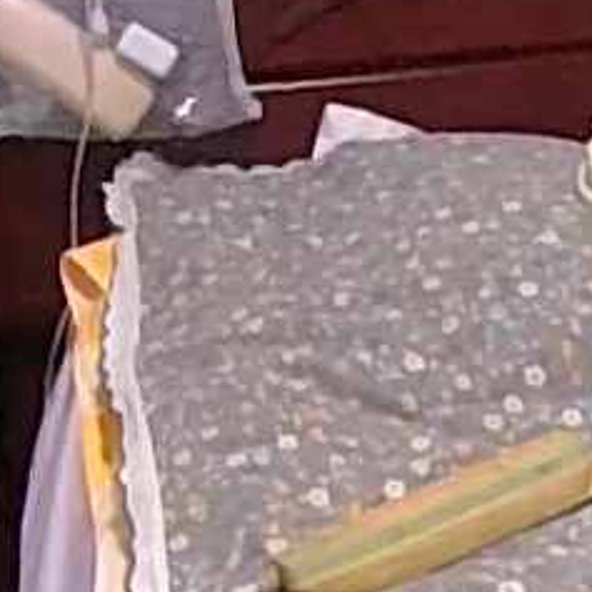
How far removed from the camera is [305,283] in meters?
0.978

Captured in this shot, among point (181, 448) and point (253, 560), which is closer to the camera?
point (253, 560)

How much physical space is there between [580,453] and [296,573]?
15.2 centimetres

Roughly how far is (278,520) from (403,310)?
0.195m

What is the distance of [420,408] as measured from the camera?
822 millimetres

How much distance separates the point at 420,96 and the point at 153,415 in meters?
0.519

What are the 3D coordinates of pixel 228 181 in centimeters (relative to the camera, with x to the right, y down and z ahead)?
(-5.9, -10.0, 120.1)

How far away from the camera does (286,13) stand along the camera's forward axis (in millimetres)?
1252

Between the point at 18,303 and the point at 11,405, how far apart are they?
0.100 meters

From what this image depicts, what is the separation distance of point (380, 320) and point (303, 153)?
15.69 inches

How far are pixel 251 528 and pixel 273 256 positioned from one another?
34.1cm

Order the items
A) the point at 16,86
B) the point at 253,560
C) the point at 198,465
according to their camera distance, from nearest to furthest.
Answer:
the point at 253,560 < the point at 198,465 < the point at 16,86

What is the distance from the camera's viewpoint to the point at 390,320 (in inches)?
34.79

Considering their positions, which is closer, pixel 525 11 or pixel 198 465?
pixel 198 465

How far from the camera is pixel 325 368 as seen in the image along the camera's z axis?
86.6 cm

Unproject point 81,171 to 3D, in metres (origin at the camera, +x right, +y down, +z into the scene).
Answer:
(-0.186, -0.108, 1.196)

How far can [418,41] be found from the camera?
4.163ft

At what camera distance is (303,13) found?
49.38 inches

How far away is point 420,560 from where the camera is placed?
26.40 inches

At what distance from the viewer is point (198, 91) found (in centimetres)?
121.7

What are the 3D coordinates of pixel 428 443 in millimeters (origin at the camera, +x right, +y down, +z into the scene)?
(74, 82, 791)

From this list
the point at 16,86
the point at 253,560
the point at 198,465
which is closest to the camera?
the point at 253,560

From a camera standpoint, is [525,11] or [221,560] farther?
[525,11]
